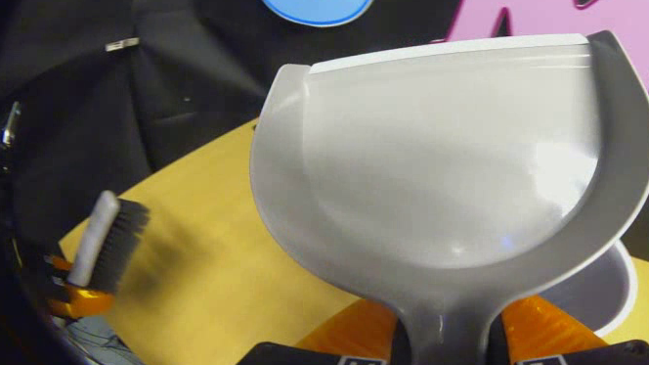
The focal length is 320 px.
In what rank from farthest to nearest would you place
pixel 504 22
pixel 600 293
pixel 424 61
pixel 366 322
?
pixel 504 22 > pixel 600 293 > pixel 424 61 > pixel 366 322

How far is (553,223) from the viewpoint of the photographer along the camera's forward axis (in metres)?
0.114

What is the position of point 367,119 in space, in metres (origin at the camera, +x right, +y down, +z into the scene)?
(0.023, -0.039, 0.168)

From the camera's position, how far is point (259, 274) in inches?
18.79

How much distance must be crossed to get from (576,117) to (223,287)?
503 mm

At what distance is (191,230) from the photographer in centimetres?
53.8

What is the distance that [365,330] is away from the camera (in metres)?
0.101

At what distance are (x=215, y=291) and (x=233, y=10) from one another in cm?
69.7

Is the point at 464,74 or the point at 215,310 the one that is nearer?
the point at 464,74

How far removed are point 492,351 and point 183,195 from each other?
632 mm

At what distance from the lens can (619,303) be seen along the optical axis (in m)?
0.178

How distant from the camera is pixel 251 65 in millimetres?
768

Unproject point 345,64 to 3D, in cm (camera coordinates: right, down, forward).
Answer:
(0.9, -7.9, 17.7)

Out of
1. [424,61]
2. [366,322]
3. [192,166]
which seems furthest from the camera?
[192,166]

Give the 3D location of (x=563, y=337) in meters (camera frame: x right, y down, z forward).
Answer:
(0.068, 0.062, 0.068)

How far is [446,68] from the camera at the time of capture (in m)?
0.146

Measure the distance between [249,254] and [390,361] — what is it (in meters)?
0.457

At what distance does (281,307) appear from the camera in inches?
17.01

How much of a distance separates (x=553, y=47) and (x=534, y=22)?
263 mm

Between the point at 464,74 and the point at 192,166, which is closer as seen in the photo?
the point at 464,74

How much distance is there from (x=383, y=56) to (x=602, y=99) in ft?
0.412

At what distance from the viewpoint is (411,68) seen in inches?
6.14

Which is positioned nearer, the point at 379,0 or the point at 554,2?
the point at 554,2
